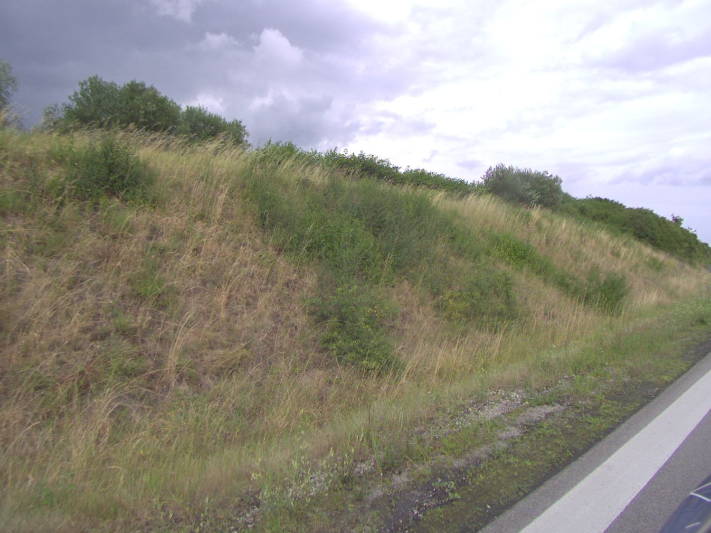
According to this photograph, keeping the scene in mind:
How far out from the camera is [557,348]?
30.3 ft

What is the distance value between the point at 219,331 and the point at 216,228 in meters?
2.94

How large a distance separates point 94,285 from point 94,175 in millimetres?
2617

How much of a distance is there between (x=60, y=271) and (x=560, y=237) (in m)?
22.9

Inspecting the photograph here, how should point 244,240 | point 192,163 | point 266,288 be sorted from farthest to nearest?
1. point 192,163
2. point 244,240
3. point 266,288

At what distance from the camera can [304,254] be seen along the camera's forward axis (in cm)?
955

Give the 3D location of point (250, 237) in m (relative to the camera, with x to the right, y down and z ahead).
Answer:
(-2.12, -0.57, 9.38)

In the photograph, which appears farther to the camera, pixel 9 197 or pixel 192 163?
pixel 192 163

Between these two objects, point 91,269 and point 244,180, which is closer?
point 91,269

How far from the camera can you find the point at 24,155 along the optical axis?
7.97m

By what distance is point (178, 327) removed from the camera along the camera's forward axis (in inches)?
250

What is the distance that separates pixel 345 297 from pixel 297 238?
2154 mm

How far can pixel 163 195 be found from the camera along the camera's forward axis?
343 inches

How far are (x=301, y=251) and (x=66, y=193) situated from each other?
4273 mm

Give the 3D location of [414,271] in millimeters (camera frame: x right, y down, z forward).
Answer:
(1343, 117, 10974)

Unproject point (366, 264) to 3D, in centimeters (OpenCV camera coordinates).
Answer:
(23, -5, 1005)

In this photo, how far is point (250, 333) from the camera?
6749 millimetres

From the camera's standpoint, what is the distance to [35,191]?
712 centimetres

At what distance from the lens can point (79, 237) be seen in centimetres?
695

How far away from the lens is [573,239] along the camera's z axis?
79.2 ft

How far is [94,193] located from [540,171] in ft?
162

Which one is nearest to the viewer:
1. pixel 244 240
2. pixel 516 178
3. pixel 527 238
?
pixel 244 240

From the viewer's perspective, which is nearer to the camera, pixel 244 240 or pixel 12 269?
pixel 12 269
